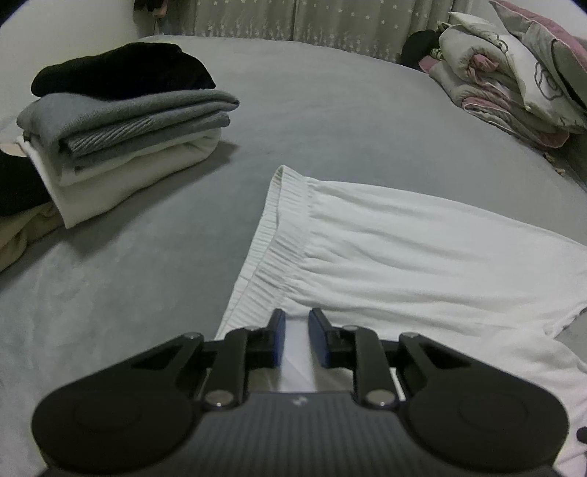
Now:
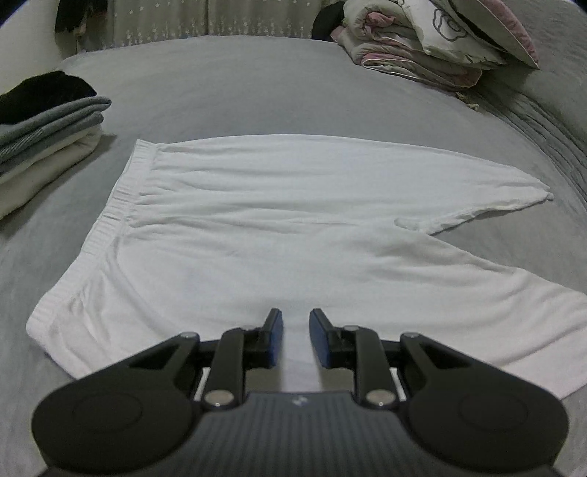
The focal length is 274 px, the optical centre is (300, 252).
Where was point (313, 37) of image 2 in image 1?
[399, 62]
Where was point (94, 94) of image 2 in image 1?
[213, 85]
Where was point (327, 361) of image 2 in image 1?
on the gripper
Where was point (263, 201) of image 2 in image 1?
[448, 293]
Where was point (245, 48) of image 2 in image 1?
[346, 65]
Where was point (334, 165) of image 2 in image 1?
[488, 249]
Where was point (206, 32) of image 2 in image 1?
[291, 37]
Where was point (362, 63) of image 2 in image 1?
[463, 106]
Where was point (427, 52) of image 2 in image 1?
[528, 108]
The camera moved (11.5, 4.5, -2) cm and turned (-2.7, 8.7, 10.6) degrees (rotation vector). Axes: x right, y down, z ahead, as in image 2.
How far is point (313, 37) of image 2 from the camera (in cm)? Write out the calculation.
Match in image 1: (399, 62)
Lens distortion: too large to triangulate
Estimated depth ≈ 138.8 cm
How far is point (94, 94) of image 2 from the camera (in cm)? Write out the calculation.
Match in image 1: (213, 85)
Lens distortion: too large to triangulate
Estimated depth ≈ 24.2 cm
